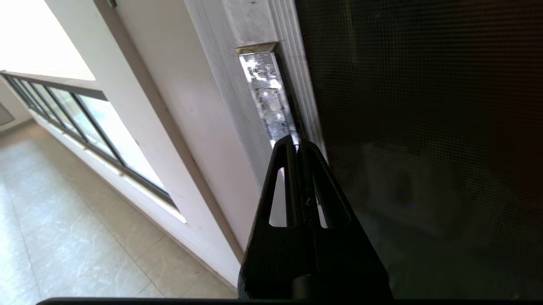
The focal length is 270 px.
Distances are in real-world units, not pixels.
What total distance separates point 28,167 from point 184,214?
424.7 cm

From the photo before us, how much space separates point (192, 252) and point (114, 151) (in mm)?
949

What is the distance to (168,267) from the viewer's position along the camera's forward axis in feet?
6.12

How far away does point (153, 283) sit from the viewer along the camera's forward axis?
1.79 meters

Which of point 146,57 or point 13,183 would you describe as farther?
point 13,183

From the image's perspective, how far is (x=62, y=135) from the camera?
3490 millimetres

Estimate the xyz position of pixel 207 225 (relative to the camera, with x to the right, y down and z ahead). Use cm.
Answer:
(-27.0, 30.5, 113.4)

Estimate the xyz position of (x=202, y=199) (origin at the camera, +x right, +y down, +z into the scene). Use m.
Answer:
(-0.247, 0.164, 0.959)

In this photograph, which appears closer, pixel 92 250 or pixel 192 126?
pixel 192 126

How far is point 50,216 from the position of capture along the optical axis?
110.29 inches

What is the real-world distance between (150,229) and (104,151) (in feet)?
2.55

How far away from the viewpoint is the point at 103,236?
7.601ft

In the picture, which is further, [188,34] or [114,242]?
[114,242]

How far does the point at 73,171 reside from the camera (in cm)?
353.2

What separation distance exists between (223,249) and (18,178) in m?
4.27

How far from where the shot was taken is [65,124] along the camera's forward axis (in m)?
3.14

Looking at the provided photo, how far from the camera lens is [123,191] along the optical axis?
2.47 metres
